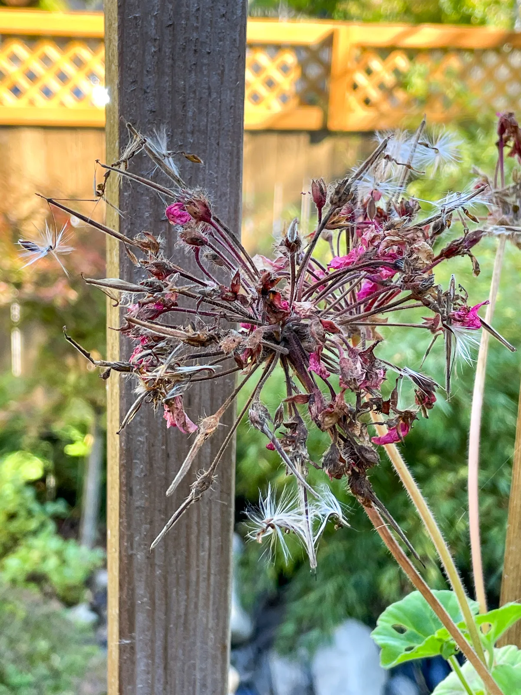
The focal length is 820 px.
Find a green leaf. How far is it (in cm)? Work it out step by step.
Location: (416, 629)
Edges: (378, 646), (474, 601)
Apparent size = sqrt((474 - 378)**2 + (646 - 601)**2) = 106 px
Real size ~ 4.9 cm
Depth = focal length * real size / apparent size = 820 * 4.9 / 106 = 37.9 cm
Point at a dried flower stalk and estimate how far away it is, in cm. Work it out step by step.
Location: (298, 322)
Edges: (123, 422), (486, 185)
Apparent size = sqrt((486 - 123)**2 + (422 - 185)**2) = 434 px
Real size ~ 13.8 cm
Depth = focal length * real size / apparent size = 820 * 13.8 / 434 = 26.1 cm
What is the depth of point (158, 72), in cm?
29.7
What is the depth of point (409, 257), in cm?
25.6
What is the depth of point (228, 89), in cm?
30.3
